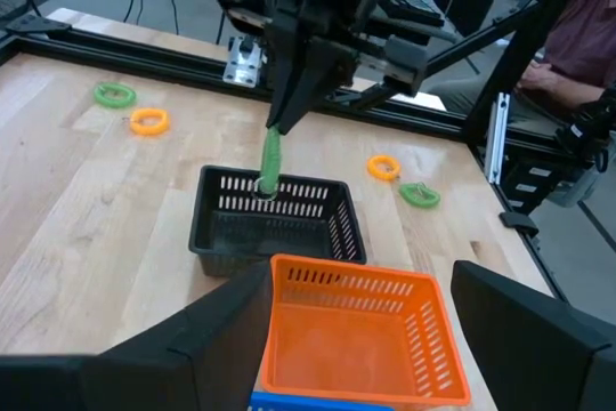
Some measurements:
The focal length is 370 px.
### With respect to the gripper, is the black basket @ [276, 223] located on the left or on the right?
left

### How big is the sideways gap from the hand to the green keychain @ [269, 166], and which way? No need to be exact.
6 centimeters to the left

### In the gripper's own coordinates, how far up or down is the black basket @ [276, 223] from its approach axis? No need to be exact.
10 centimeters down

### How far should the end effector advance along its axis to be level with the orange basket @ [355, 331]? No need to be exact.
around 19 centimeters

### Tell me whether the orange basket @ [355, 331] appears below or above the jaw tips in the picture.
below

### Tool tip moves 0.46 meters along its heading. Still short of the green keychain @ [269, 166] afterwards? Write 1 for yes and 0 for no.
0

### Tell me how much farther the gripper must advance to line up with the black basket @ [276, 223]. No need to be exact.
around 29 centimeters

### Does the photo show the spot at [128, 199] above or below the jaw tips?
above

